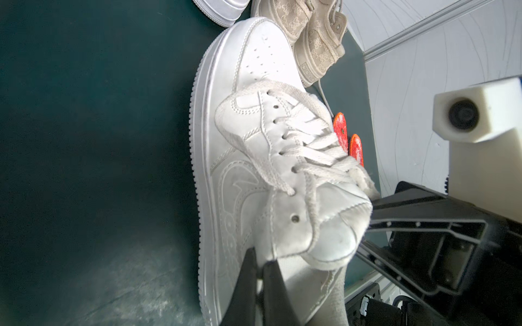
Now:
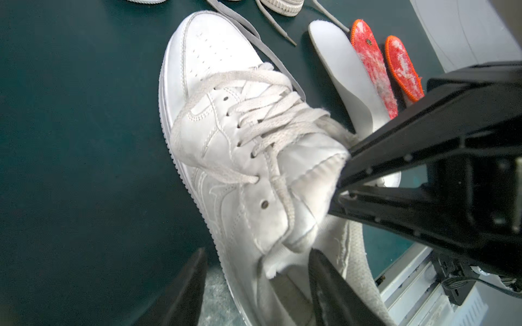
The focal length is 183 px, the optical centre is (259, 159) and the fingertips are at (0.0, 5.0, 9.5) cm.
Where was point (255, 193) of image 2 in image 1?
[288, 204]
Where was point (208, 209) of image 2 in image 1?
[225, 200]
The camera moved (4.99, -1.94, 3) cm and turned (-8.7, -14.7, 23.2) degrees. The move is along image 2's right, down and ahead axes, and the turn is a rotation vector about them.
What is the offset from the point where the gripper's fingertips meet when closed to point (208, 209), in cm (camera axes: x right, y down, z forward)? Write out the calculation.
In image 1: (225, 200)
Lens distortion: small
Corrected for the turn = (225, 200) rotated by (8.7, 14.7, -23.2) degrees = (284, 172)
Shift in x = 284 - 208 = 76 px
Pixels from centre = 284 - 259 = 25 px
Depth = (focal length × move right - pixels from centre × move ahead) / shift = (183 × 4.99 - 25 × 3) / 76 = (913.17 - 75) / 76 = 838.17 / 76 = 11.0 cm
Right of the camera ≈ -3.1 cm
Down from the camera ≈ 2.8 cm
From the fingertips = (right, down, depth) - fingertips = (-3.1, 2.8, 11.0) - (0.0, 5.0, 9.5) = (-3.1, -2.2, 1.5) cm
Between the fingers? no
